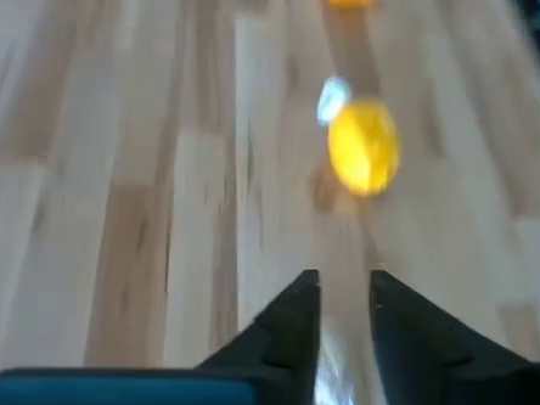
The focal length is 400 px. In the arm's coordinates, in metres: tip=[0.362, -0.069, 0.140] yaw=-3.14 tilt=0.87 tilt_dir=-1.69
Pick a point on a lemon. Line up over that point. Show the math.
Lemon: pixel (363, 131)
Where the gripper would land: (295, 373)
Error right in the image ≈ 0.039 m
Error up in the image ≈ 0.152 m
Image right, in the arm's axes = (cos(yaw), sin(yaw)) = (cos(-3.14), sin(-3.14)) = (-1.000, -0.002)
Image up, in the arm's axes = (-sin(yaw), cos(yaw)) = (0.002, -1.000)
Move = error right · image right + error up · image up = 0.039 · (-1.000, -0.002) + 0.152 · (0.002, -1.000) = (-0.039, -0.152) m
New position = tip + move = (0.362, -0.069) + (-0.039, -0.152) = (0.323, -0.221) m
Length of the move = √((-0.039)² + (-0.152)²) = 0.157 m
Lined up already (within 0.02 m)? 0.157 ≥ 0.02, so no
